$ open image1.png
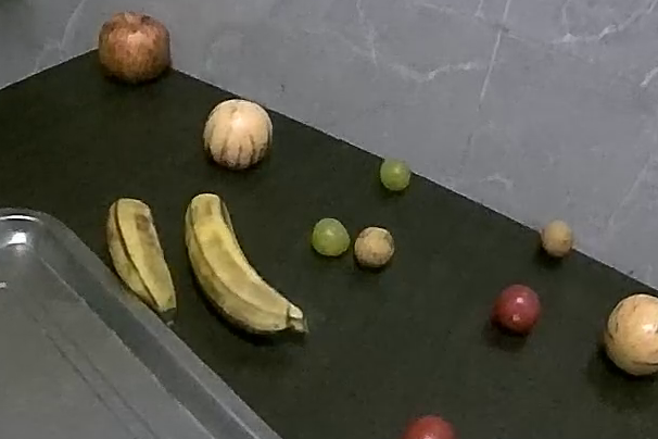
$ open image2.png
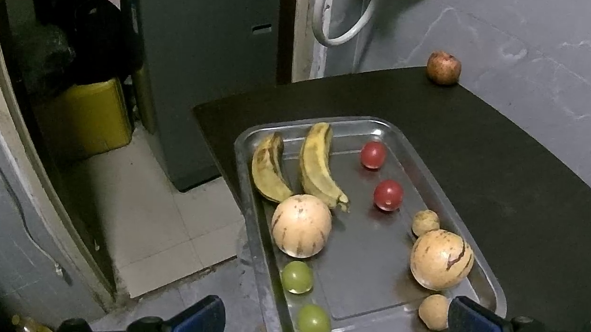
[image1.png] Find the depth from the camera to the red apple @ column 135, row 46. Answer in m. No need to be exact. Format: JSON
{"value_m": 0.68}
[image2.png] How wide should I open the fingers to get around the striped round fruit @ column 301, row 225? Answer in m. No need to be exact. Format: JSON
{"value_m": 0.05}
